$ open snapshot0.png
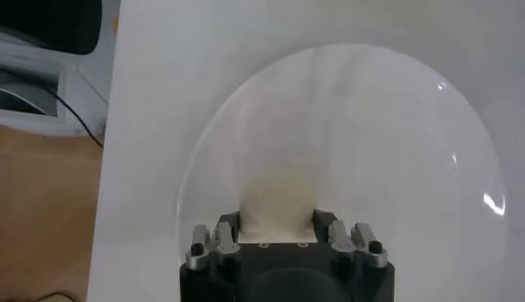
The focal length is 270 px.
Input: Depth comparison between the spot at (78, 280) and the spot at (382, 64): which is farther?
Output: the spot at (78, 280)
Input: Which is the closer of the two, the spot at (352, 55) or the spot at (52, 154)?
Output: the spot at (352, 55)
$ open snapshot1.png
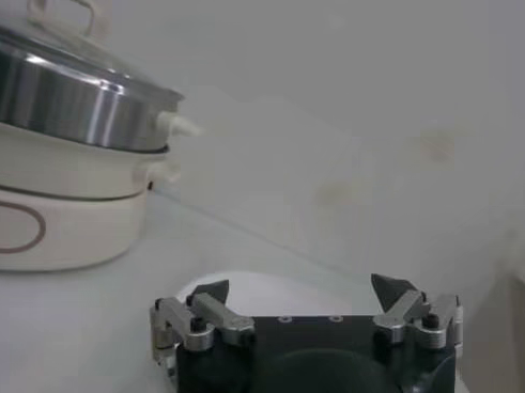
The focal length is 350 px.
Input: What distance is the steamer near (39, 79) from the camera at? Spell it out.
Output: thirteen inches
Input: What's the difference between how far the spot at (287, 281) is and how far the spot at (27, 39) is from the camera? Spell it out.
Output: eight inches
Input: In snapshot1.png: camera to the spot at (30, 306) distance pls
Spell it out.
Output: thirteen inches
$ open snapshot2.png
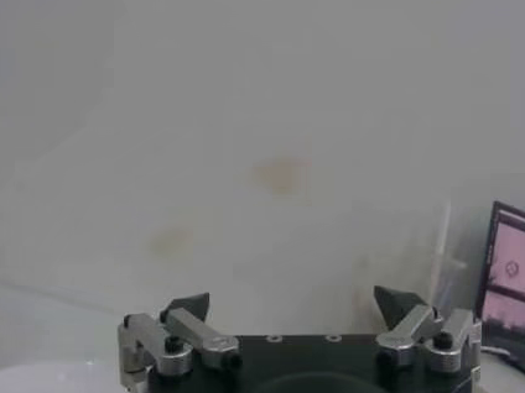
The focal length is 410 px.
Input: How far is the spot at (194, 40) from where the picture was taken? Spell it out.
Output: twenty-seven inches
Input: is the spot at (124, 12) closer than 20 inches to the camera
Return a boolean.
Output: false
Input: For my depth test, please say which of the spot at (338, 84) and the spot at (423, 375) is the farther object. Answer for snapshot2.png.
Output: the spot at (338, 84)
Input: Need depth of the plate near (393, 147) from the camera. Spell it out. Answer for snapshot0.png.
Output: ten inches
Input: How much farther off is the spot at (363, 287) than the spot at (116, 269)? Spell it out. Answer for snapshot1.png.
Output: nine inches
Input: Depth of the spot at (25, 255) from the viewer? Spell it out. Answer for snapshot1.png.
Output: fourteen inches
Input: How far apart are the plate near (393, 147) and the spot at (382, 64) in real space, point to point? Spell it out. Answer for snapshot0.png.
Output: three inches
